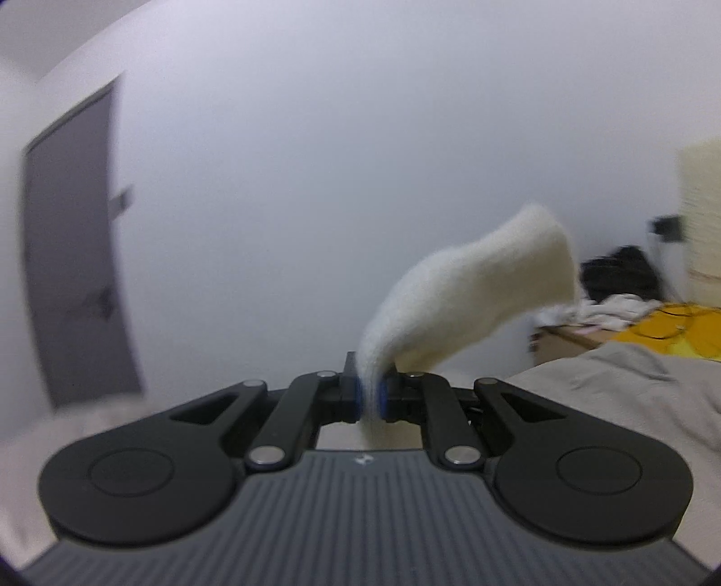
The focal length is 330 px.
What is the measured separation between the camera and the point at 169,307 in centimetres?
112.4

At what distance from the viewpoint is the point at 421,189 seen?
1.056 m

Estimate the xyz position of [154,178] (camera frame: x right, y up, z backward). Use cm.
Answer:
(-81.9, 38.0, -106.8)

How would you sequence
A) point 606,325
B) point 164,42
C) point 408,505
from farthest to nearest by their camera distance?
1. point 164,42
2. point 606,325
3. point 408,505

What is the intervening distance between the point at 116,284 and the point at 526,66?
1870 mm

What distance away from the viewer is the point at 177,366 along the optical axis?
1.144m

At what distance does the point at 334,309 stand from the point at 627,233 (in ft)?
4.011

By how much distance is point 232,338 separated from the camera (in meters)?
1.127

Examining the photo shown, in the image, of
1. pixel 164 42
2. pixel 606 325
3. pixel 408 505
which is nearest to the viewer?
pixel 408 505

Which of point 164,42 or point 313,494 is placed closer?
point 313,494

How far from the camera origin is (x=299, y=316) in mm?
1114

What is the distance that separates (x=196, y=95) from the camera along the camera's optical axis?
102.2 cm

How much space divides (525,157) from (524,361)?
737 millimetres

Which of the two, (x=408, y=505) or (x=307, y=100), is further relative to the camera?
(x=307, y=100)

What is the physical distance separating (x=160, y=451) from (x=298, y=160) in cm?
110.1

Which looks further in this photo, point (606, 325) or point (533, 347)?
point (533, 347)

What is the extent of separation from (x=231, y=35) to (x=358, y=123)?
670 millimetres

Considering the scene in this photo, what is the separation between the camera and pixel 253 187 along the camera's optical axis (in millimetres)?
1065

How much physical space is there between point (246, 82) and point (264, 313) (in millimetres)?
845

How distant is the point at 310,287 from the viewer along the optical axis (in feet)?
3.619

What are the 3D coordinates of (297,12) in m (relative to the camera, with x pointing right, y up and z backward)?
(-0.260, 1.012, -0.964)

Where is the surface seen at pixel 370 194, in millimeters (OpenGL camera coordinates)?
(18, 267, -1062)

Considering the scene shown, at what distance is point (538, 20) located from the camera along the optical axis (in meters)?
0.929
